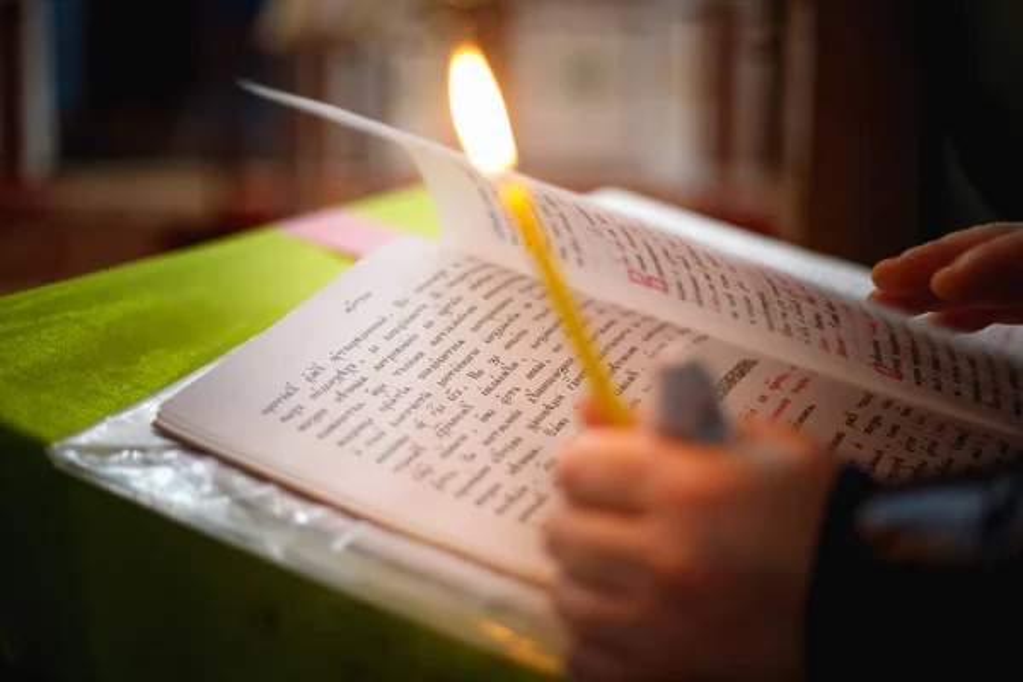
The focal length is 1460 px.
What is the direct line distance between the plastic sheet @ 311,534 and the yellow candle @ 565,304? Answer: 3.5in
What is the direct line distance between the pink paper @ 340,231 and the gray object in hand @ 691,406? Answer: 12.5in
Give me the width of the yellow candle @ 565,304, please. Answer: 0.2in
Judging by the image, how wide do you think the gray object in hand @ 691,406 is? Answer: 0.7in
I want the one farther from the camera, the pink paper @ 340,231 or the yellow candle @ 565,304. Answer: the pink paper
what depth is the gray object in hand @ 691,406 at Answer: 12.5in
